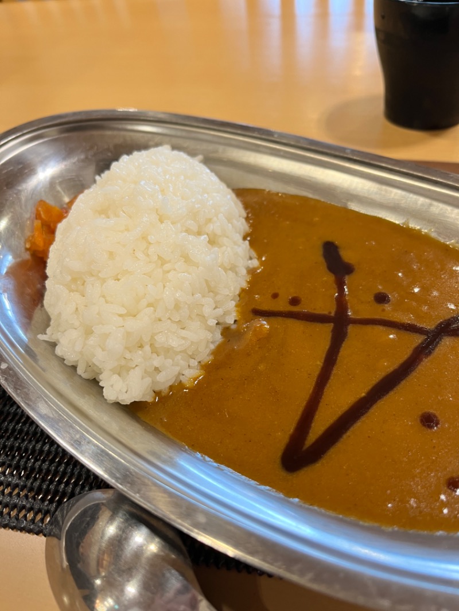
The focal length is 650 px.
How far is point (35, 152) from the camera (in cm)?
36.5
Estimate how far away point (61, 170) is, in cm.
36.6
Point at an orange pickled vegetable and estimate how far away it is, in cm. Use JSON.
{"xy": [46, 227], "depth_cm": 34.1}
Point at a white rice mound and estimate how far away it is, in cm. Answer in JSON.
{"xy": [147, 274], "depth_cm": 29.6}
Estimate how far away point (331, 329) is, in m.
0.29
